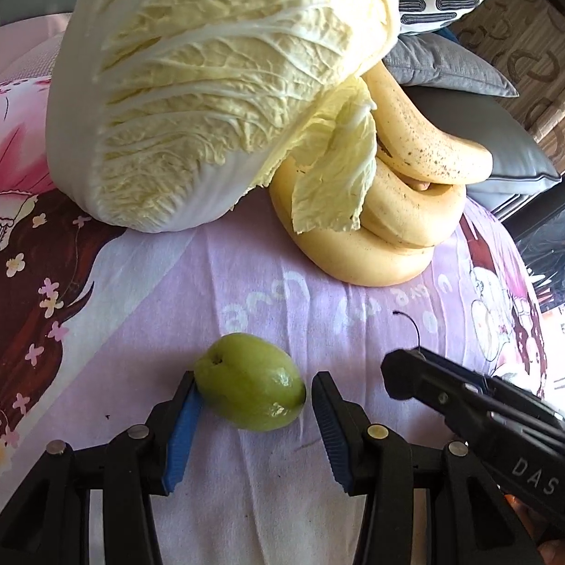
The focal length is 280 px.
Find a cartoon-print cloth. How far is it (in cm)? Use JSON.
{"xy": [37, 323], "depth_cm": 10.7}
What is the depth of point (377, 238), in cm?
16.1
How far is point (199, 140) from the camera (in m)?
0.07
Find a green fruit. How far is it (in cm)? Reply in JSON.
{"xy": [247, 379], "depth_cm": 9.9}
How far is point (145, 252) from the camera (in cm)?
13.9
